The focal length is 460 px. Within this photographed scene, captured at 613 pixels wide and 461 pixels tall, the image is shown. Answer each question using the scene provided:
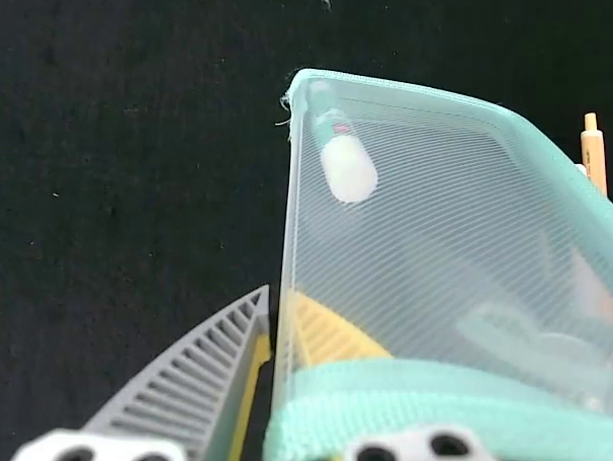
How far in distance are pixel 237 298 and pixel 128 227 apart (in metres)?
0.067

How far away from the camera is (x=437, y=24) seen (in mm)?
254

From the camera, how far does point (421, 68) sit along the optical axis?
0.253 meters

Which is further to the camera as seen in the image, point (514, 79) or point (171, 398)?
point (514, 79)

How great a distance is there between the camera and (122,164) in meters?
0.236

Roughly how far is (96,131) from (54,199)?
0.041 metres

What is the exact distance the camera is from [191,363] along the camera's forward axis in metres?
0.102

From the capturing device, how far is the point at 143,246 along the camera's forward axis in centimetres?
23.7

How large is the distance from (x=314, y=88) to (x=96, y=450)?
0.208 metres

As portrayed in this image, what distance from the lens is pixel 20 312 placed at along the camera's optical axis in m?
0.232

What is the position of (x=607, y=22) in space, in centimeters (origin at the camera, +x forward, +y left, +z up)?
(26.4, -17.2, 11.9)

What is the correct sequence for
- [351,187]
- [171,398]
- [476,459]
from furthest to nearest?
[351,187] → [171,398] → [476,459]

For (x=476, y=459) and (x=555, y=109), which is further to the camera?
(x=555, y=109)

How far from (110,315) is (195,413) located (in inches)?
6.57

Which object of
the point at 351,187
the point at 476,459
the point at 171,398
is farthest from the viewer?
the point at 351,187

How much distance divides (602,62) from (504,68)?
0.059 m

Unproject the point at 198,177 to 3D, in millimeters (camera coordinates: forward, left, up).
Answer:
(240, 56, 28)

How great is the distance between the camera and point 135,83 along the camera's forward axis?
236 mm

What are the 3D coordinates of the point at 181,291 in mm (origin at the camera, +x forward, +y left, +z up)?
(239, 65, -32)

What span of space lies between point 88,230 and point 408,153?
0.549ft

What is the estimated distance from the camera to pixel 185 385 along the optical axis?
0.315 feet

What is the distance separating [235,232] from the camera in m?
0.242

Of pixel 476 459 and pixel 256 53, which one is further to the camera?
pixel 256 53
